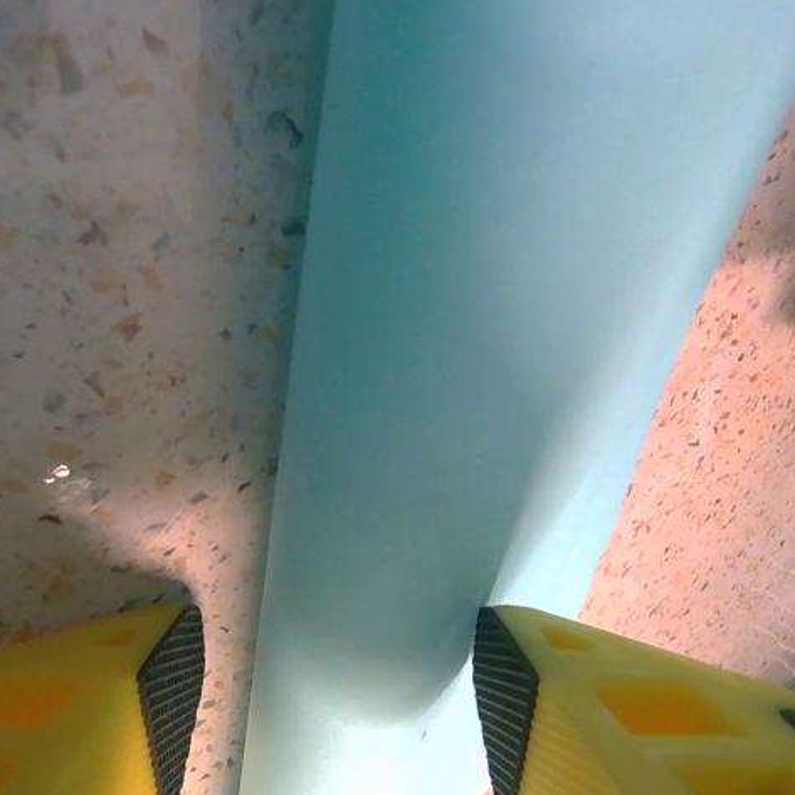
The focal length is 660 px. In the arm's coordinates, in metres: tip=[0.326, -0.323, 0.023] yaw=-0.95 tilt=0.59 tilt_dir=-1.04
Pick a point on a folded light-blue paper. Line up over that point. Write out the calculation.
Folded light-blue paper: pixel (496, 294)
Spot straight below the gripper: (336, 632)
Offset right in the picture ≈ 0.015 m
Offset up in the picture ≈ 0.050 m
Picture right, in the arm's axes = (cos(yaw), sin(yaw)) = (cos(-0.95), sin(-0.95)) = (0.582, -0.813)
Picture up, in the arm's axes = (-sin(yaw), cos(yaw)) = (0.813, 0.582)
Move = offset right × picture right + offset up × picture up = 0.015 × (0.582, -0.813) + 0.050 × (0.813, 0.582) = (0.049, 0.017) m
Target = tip + move = (0.326, -0.323) + (0.049, 0.017) = (0.375, -0.306) m
Distance to move = √(0.049² + 0.017²) = 0.052 m
Already lined up (within 0.02 m)? 0.052 ≥ 0.02, so no
